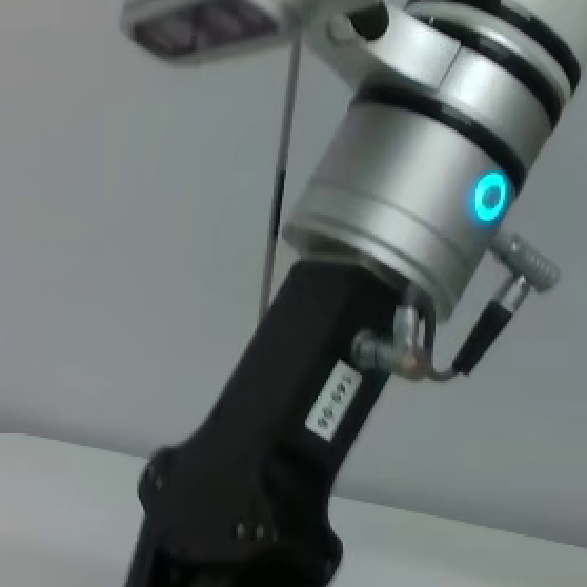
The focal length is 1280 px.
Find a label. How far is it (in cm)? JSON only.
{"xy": [337, 392], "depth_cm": 41.1}
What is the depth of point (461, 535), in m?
0.801
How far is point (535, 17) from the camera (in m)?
0.405
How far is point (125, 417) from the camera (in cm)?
87.7
